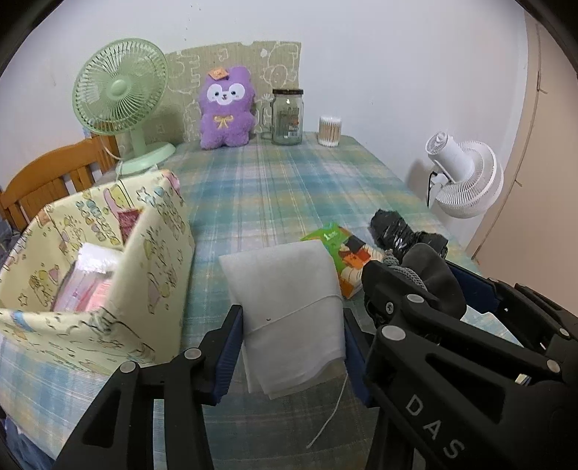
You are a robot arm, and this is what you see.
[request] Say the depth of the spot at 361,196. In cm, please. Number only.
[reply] 35
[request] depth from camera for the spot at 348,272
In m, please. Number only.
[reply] 0.19
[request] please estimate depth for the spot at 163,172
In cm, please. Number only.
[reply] 18
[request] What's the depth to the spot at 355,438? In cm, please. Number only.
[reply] 11
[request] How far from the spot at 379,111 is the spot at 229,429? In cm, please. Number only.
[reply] 79
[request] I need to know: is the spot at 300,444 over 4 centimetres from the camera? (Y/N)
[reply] Y.
